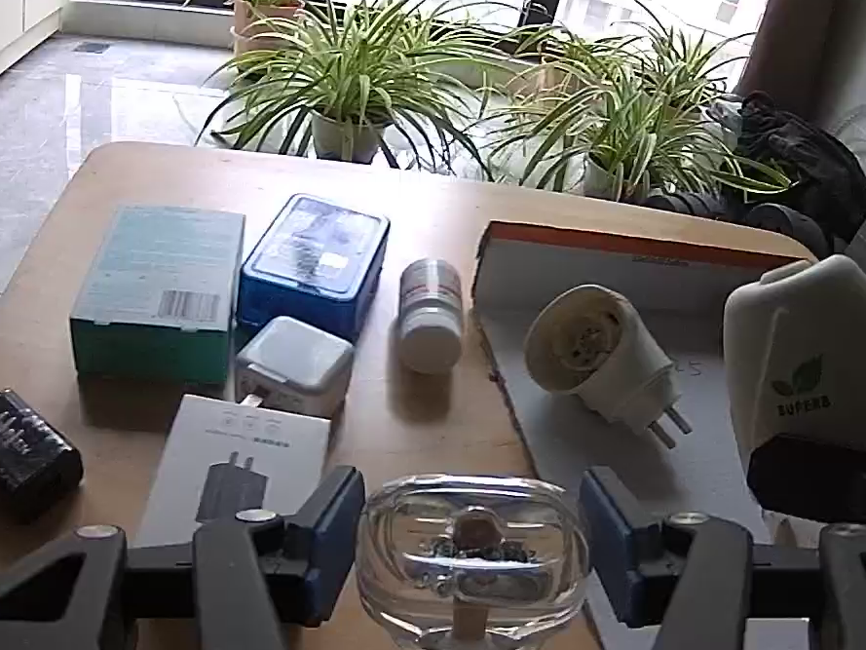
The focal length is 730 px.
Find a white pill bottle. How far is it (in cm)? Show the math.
Location: (431, 316)
Edge pixels: (397, 317), (464, 317)
Size in the image = 464 − 397 = 67 px
True size ≈ 3.1 cm
Depth = focal length × true size / size in the image = 730 × 3.1 / 67 = 33.8 cm
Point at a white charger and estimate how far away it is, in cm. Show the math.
Location: (292, 369)
Edge pixels: (241, 349), (348, 383)
Size in the image = √((348 − 241)² + (383 − 349)²) = 112 px
True size ≈ 4.6 cm
Depth = focal length × true size / size in the image = 730 × 4.6 / 112 = 30.0 cm
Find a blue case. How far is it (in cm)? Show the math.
Location: (312, 262)
Edge pixels: (244, 262), (375, 289)
Size in the image = √((375 − 244)² + (289 − 262)²) = 134 px
True size ≈ 6.3 cm
Depth = focal length × true size / size in the image = 730 × 6.3 / 134 = 34.3 cm
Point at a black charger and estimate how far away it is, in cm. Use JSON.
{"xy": [15, 452], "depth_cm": 21.8}
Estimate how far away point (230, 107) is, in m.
1.387
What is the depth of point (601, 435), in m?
0.331
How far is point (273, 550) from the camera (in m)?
0.107
